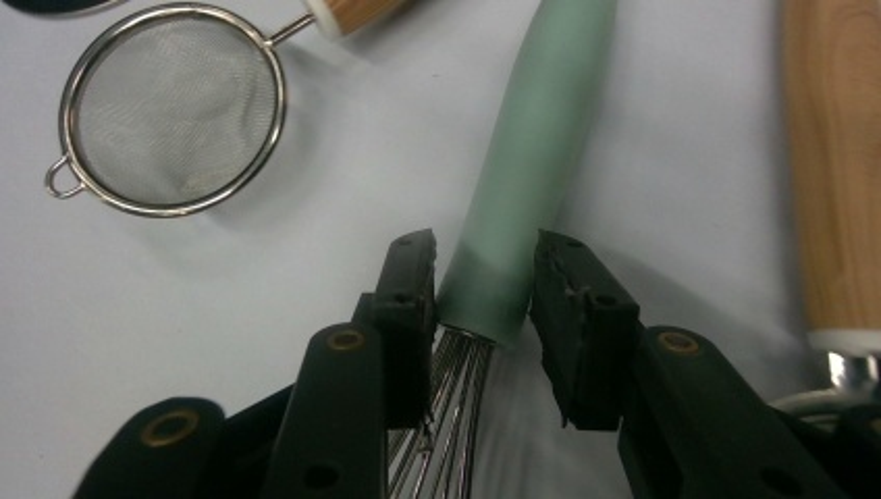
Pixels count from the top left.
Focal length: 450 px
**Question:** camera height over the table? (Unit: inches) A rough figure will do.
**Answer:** 5

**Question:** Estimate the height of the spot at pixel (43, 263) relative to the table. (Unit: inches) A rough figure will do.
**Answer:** 0

